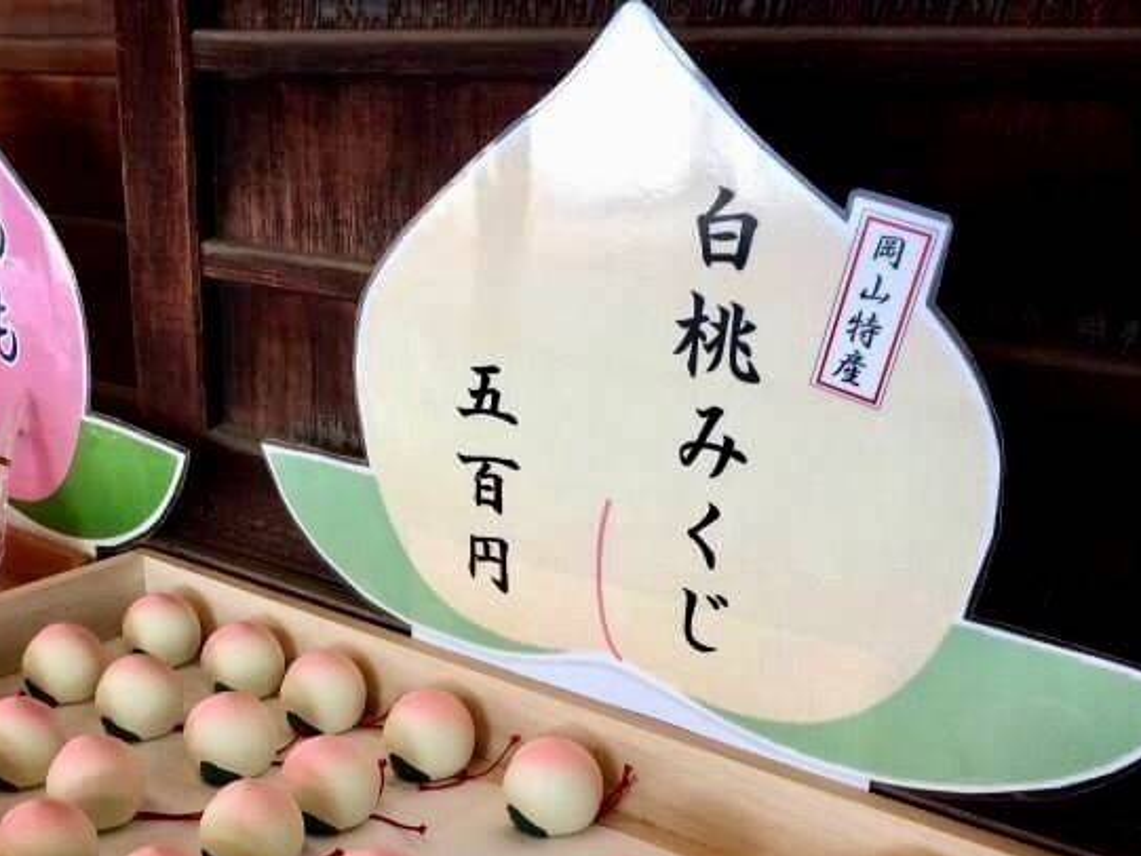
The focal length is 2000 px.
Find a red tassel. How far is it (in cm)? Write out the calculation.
Location: (477, 774)
Edges: (418, 789), (521, 738)
Span in pixels = √((521 - 418)² + (789 - 738)²) = 115 px
Physical span ≈ 4.7 cm
Depth = focal length × physical span / span in pixels = 2000 × 4.7 / 115 = 81.7 cm
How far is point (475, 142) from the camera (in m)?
0.783
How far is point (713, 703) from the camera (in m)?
0.775
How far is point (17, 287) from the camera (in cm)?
98.4
